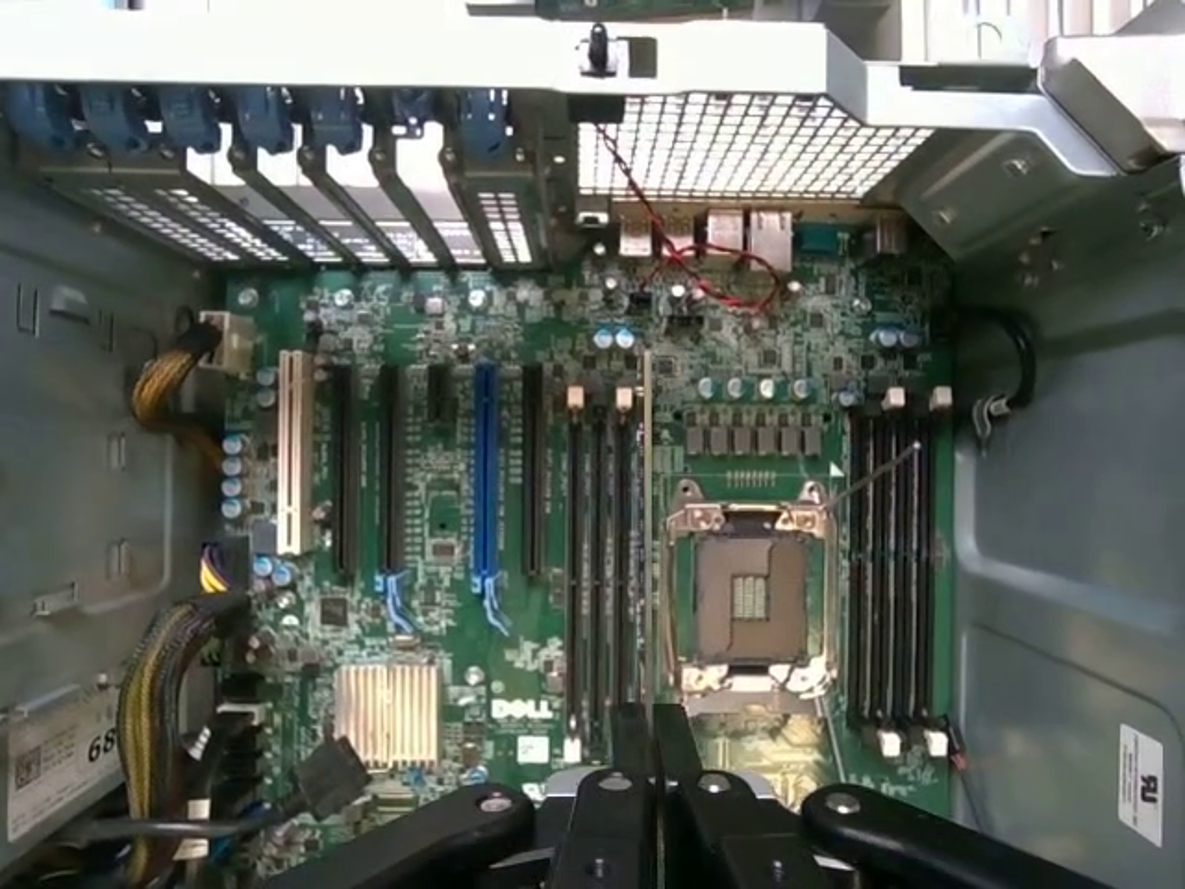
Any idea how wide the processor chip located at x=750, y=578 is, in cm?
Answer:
approx. 4.8 centimeters
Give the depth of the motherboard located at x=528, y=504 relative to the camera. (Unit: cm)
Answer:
approx. 31.7 centimeters
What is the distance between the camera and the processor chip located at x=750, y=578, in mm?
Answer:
approx. 321 millimeters
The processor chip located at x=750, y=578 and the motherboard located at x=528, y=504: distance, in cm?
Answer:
approx. 10.3 centimeters
